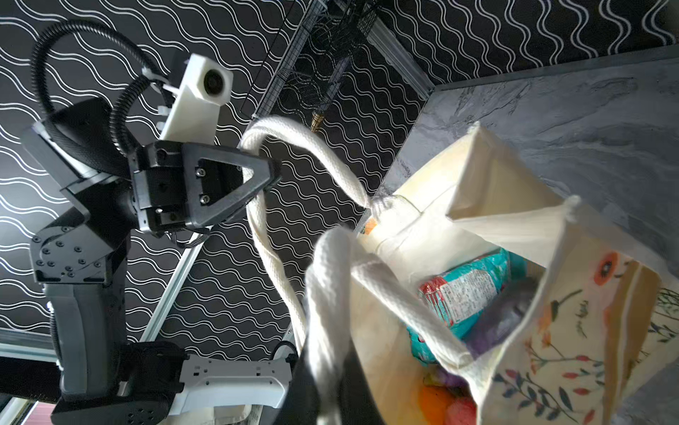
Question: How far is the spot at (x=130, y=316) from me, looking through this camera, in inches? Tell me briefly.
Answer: Measured from the camera, the spot at (x=130, y=316) is 24.0 in away.

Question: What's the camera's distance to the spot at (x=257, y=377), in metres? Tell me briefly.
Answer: Relative to the camera, the spot at (x=257, y=377) sits at a depth of 0.441 m.

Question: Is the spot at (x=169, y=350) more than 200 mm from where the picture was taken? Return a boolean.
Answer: true

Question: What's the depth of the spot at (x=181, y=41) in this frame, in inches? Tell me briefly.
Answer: The spot at (x=181, y=41) sits 19.6 in from the camera.

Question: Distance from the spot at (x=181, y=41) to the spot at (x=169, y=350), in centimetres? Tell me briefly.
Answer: Going straight from the spot at (x=169, y=350) to the spot at (x=181, y=41) covers 56.2 cm.

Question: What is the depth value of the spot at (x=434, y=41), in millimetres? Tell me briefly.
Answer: The camera is separated from the spot at (x=434, y=41) by 594 mm.

